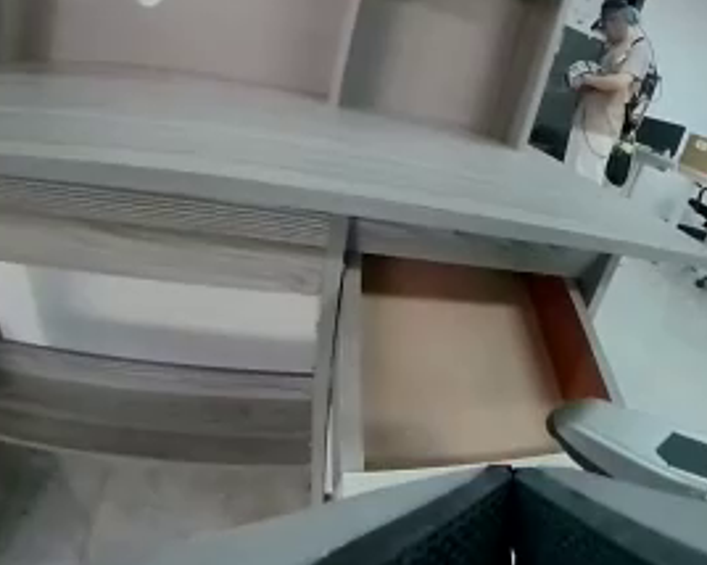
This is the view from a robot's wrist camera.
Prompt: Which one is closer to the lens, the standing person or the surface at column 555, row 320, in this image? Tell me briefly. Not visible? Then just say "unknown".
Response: Pretty sure it's the surface at column 555, row 320.

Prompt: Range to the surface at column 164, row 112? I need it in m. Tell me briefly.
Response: That's 0.30m.

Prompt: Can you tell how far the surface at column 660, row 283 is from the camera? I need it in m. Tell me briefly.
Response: That's 2.01m.

